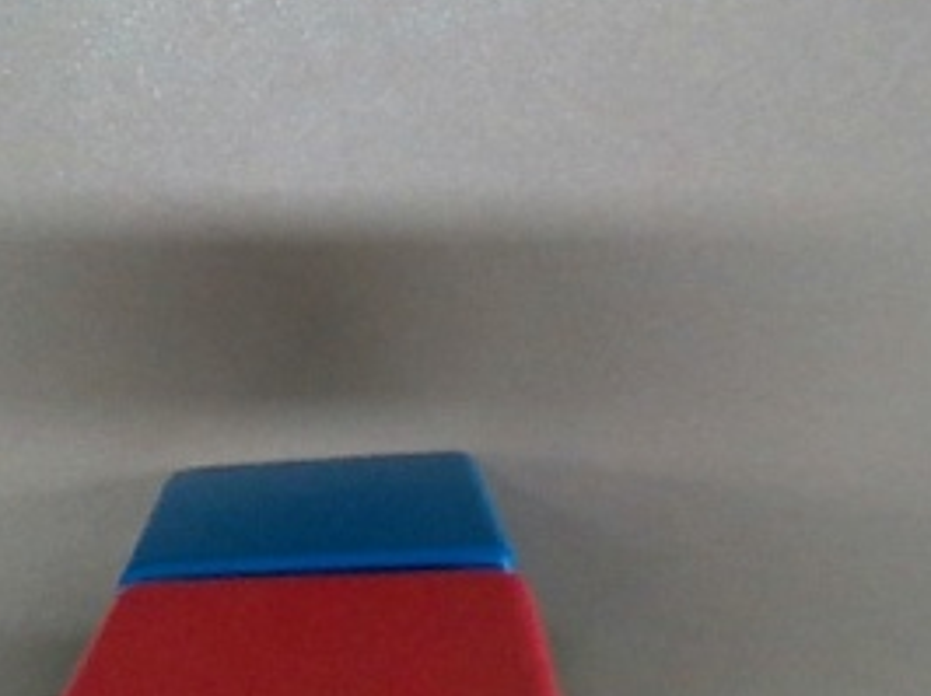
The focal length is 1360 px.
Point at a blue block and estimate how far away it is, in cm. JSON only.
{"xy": [418, 508], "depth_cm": 18.8}
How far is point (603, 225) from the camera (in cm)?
21.1
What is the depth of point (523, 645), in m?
0.147
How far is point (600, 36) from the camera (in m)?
0.207
